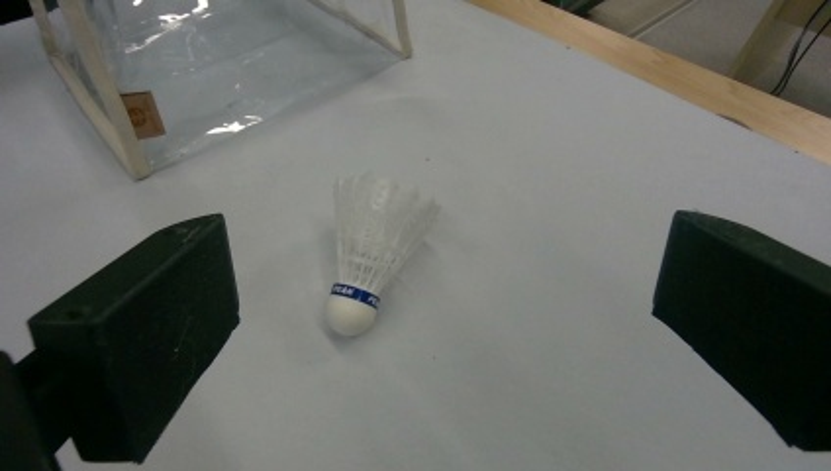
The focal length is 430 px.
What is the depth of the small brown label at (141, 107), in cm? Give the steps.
True span ≈ 2.8 cm
Opposite edges: (135, 93), (152, 135)
Apparent span = √((152 - 135)² + (135 - 93)²) = 45 px
Depth = focal length · true span / apparent span = 430 · 2.8 / 45 = 26.8 cm
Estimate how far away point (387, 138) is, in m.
0.322
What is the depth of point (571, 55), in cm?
39.1
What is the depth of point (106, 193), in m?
0.289
